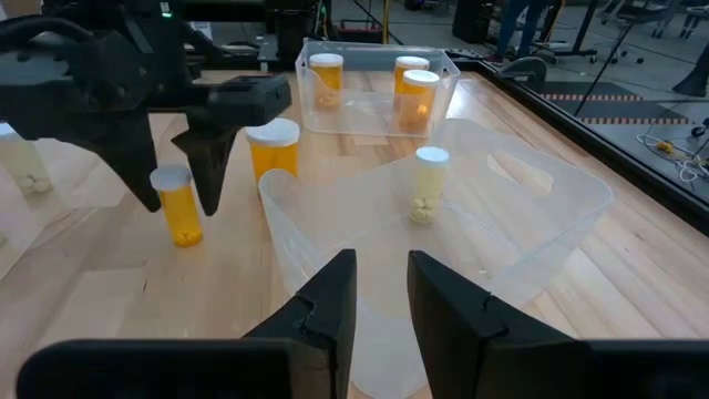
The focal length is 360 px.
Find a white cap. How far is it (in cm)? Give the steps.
Pixel: (279, 133)
Opposite edges: (246, 132), (299, 132)
Apparent size = 299 − 246 = 53 px
True size ≈ 4.5 cm
Depth = focal length × true size ÷ apparent size = 360 × 4.5 ÷ 53 = 30.6 cm
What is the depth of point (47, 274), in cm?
25.2
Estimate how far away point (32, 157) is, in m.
0.318
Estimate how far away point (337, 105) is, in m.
0.450
